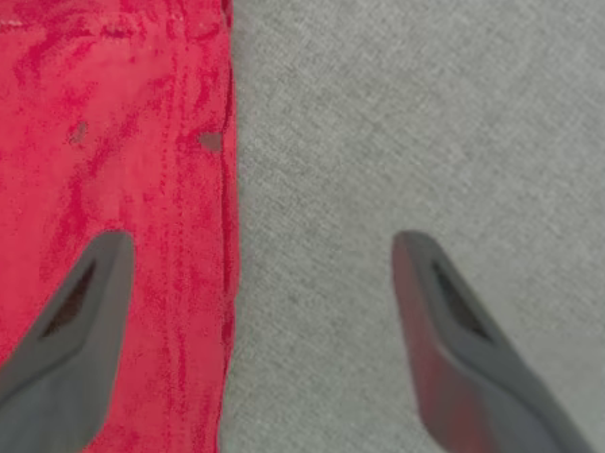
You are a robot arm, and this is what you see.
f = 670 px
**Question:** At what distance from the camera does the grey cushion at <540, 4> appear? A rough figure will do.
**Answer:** Roughly 22 cm.

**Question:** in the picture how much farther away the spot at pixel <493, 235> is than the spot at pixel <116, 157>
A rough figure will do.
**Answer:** About 4 cm further away.

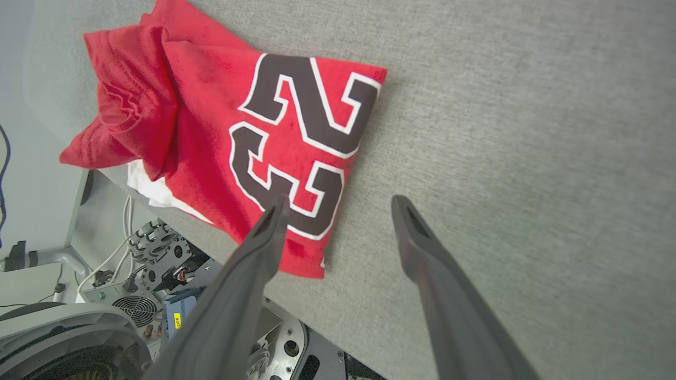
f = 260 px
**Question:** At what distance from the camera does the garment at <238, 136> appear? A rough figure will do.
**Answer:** Roughly 16 cm.

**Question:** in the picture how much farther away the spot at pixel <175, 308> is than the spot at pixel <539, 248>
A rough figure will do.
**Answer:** About 39 cm further away.

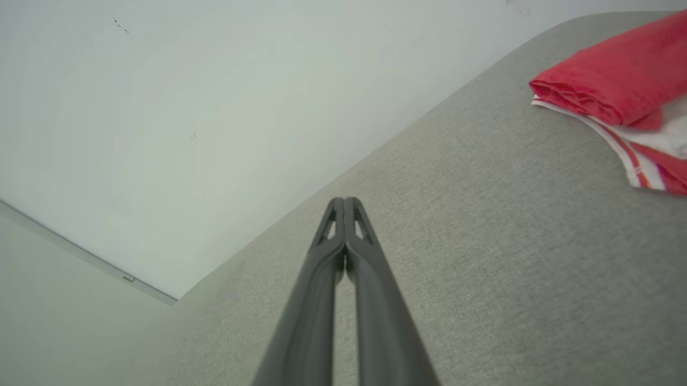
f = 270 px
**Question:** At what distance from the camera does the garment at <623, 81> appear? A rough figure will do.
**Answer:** Roughly 17 cm.

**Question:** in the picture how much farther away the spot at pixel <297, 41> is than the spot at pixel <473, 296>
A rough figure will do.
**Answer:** About 37 cm further away.

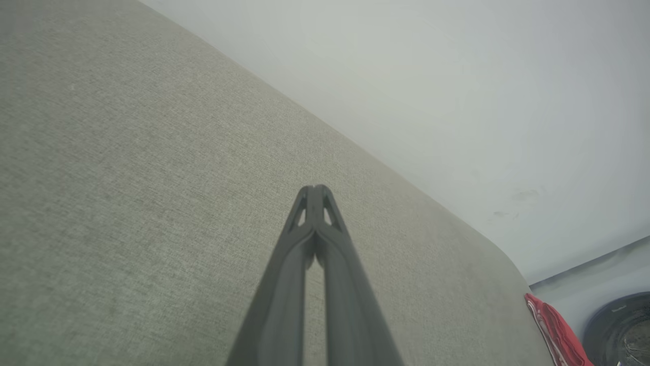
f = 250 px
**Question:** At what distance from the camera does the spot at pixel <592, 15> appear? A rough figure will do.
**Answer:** Roughly 48 cm.

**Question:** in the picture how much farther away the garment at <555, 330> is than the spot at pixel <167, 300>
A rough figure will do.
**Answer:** About 29 cm further away.

